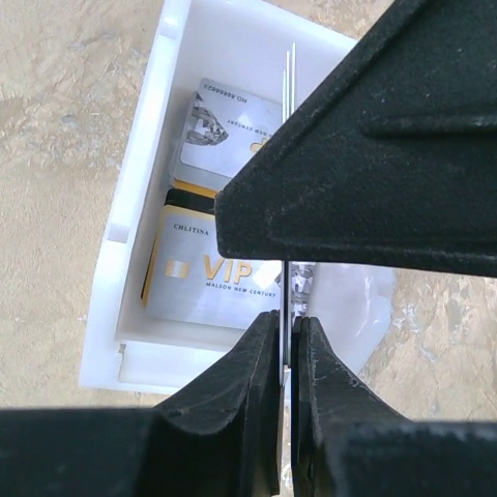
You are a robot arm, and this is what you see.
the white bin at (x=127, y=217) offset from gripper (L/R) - 6.0 cm left.
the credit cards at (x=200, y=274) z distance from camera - 23.2 cm.
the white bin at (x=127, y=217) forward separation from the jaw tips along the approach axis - 3.6 cm.
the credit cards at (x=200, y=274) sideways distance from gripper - 5.1 cm left.
